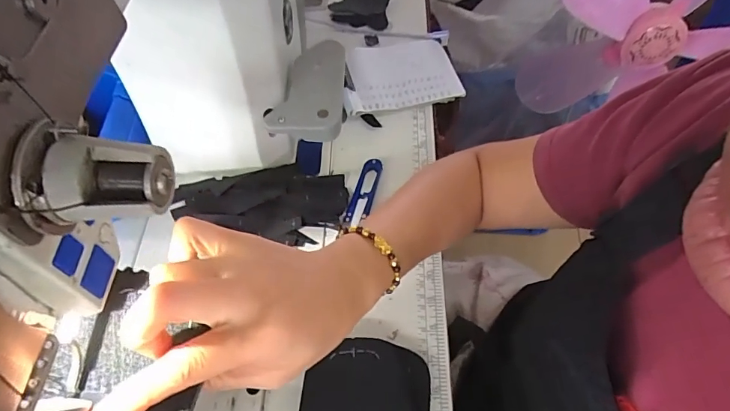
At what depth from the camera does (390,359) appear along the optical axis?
36.5 cm

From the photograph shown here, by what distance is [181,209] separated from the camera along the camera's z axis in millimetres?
443

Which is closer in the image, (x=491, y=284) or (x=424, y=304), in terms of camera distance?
(x=424, y=304)

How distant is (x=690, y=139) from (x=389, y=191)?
0.894ft

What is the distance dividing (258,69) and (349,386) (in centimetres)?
27.4

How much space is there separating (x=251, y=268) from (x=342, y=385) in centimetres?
18.1

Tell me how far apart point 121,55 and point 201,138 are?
98 millimetres

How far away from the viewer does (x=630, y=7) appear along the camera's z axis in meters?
0.505

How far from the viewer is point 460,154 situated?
413 millimetres

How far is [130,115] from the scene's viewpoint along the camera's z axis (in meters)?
0.434

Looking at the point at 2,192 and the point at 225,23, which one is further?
the point at 225,23

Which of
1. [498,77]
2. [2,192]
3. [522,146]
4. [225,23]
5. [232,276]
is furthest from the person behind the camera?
[498,77]

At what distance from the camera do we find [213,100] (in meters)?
0.394

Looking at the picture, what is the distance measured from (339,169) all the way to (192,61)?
0.190 meters

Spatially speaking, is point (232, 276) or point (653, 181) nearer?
point (232, 276)

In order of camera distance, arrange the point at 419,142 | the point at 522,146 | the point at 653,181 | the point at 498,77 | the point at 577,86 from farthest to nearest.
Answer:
1. the point at 498,77
2. the point at 577,86
3. the point at 419,142
4. the point at 522,146
5. the point at 653,181

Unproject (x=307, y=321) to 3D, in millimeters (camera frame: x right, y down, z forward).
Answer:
(-28, 57, 218)

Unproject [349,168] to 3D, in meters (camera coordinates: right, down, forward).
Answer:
(-0.017, -0.041, 0.491)

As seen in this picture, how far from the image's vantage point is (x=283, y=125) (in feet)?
1.305

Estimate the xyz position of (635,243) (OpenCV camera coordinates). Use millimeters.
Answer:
(144, 20, 236)

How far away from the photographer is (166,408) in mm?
197

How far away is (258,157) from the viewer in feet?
1.483

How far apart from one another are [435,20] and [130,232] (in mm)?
507
